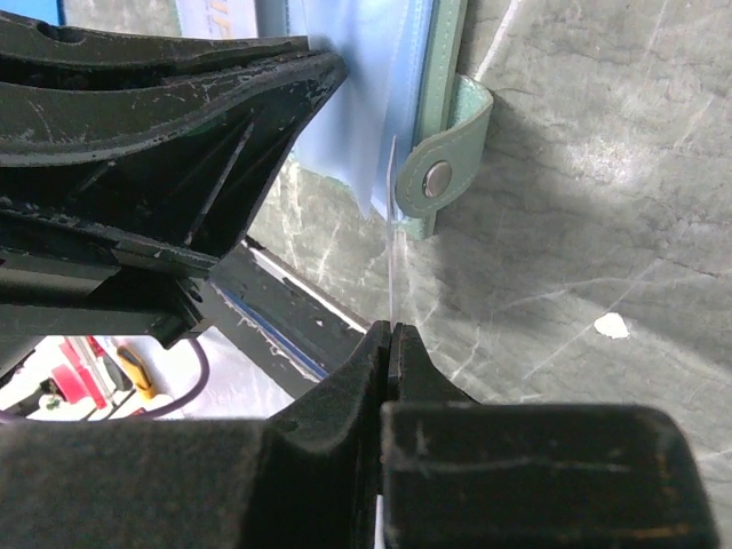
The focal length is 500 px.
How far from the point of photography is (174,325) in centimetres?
16.1

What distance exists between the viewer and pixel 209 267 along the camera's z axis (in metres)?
0.170

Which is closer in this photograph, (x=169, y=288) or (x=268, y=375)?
(x=169, y=288)

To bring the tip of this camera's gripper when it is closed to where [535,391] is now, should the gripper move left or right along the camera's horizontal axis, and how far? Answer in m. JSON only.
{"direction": "right", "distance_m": 0.054}

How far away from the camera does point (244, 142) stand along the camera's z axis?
6.04 inches

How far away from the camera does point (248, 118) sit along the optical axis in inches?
6.00

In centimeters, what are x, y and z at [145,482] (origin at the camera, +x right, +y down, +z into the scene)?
(-1.4, 1.3, 3.2)

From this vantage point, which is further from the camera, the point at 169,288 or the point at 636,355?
the point at 169,288

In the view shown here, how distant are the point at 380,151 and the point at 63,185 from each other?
9.5 centimetres

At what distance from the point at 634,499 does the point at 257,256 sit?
29.3 centimetres

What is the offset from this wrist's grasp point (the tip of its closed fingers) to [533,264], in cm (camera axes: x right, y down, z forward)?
(4.5, -2.1, 0.7)

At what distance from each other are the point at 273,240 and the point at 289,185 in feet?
0.158

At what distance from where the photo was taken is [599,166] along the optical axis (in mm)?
125

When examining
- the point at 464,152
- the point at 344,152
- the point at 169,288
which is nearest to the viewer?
the point at 464,152

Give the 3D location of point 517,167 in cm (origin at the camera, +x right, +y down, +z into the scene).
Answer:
(4.5, -3.2, 14.4)

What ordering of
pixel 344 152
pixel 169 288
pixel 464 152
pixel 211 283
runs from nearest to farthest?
pixel 464 152, pixel 169 288, pixel 344 152, pixel 211 283

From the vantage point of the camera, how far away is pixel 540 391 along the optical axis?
18.0 cm

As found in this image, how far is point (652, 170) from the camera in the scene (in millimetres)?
115

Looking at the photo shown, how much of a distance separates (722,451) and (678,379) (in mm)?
25

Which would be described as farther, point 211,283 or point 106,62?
point 211,283

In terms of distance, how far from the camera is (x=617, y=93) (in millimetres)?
114

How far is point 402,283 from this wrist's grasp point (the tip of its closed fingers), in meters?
0.066

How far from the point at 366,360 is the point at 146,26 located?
260 mm

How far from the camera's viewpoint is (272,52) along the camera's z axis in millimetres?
154

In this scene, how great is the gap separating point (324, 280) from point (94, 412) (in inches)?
52.79

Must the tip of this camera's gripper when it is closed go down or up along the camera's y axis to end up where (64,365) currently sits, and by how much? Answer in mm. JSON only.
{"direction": "down", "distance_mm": 214}

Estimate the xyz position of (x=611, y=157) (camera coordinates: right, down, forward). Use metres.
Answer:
(0.063, -0.030, 0.122)
